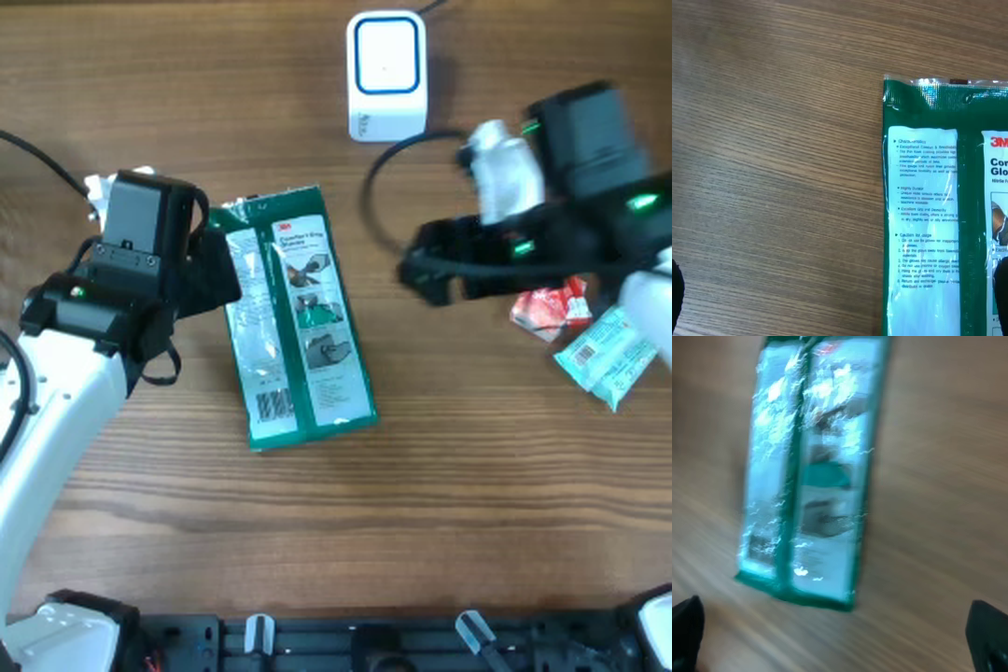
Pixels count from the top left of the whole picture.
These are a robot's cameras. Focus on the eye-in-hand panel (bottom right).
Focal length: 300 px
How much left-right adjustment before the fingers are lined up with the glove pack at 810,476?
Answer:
0.025 meters left.
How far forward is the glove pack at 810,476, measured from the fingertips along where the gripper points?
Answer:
Roughly 0.201 meters.
